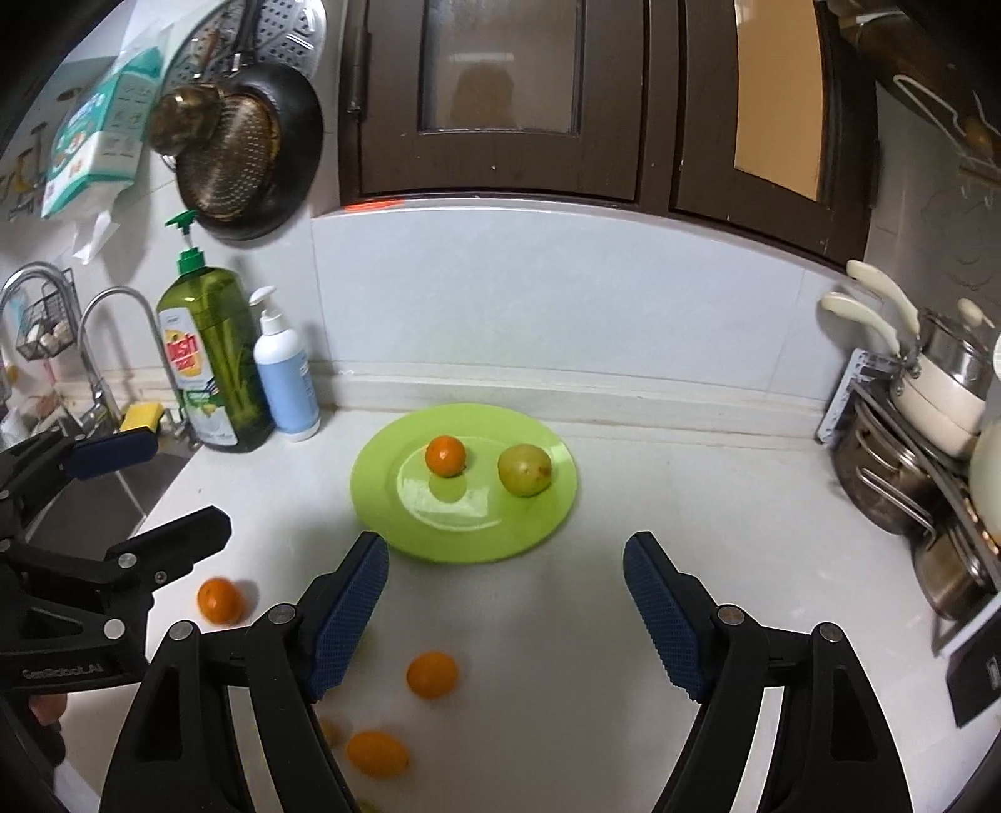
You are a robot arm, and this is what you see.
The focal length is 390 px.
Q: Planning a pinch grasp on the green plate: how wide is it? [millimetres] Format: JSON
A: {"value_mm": 216}
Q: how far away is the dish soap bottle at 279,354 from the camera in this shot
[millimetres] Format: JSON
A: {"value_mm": 355}
